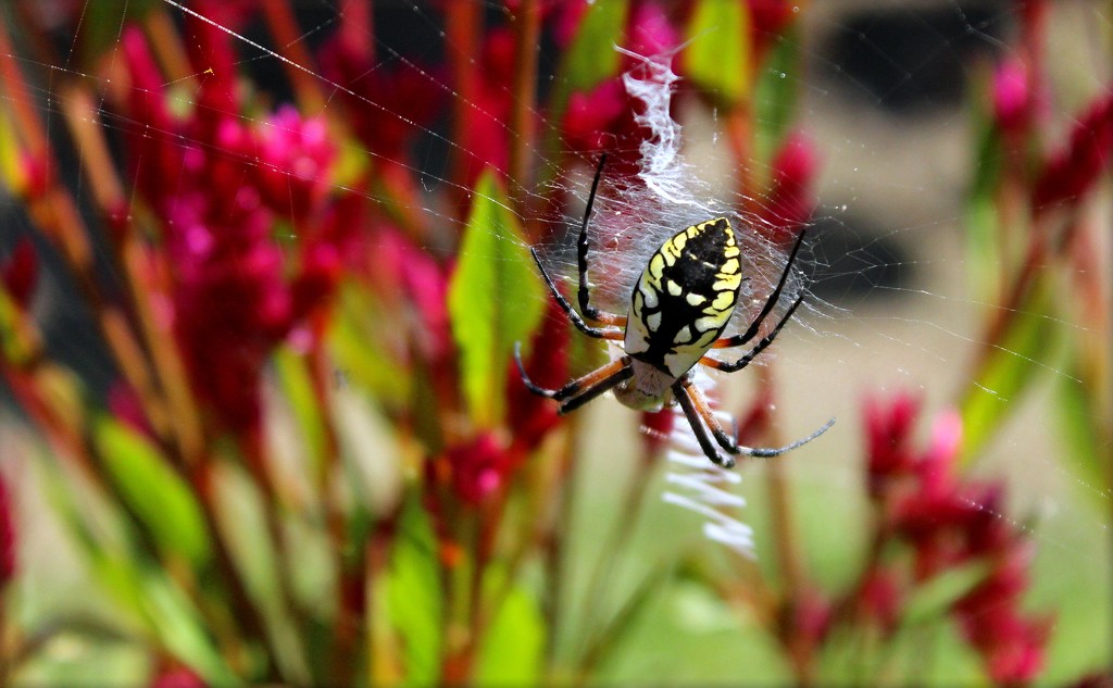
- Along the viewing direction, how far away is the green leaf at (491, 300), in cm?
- It's about 25.0 cm away.
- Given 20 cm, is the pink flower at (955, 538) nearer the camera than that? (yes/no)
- No
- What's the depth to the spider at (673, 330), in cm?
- About 26.0 cm from the camera.
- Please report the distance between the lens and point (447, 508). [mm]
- Looks like 256 mm.
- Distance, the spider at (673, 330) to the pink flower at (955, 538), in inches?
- I get 2.8 in.
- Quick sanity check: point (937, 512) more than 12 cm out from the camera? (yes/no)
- Yes
